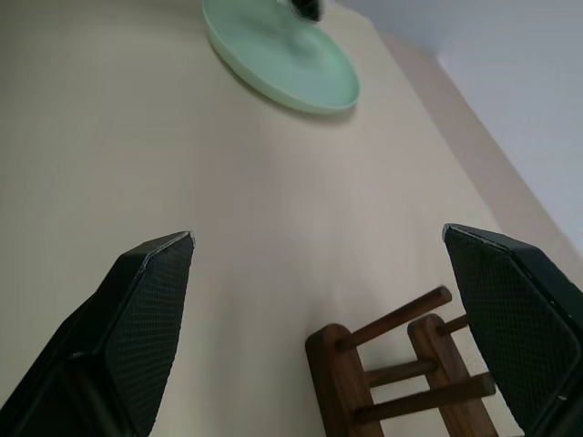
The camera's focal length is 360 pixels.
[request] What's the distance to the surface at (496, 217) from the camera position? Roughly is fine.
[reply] It's about 48 cm away.
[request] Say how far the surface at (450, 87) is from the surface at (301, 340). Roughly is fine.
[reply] Somewhere around 64 cm.
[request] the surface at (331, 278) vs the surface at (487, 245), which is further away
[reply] The surface at (331, 278) is more distant.
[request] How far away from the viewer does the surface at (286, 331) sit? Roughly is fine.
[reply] Around 22 cm.
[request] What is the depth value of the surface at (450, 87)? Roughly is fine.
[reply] The depth is 69 cm.
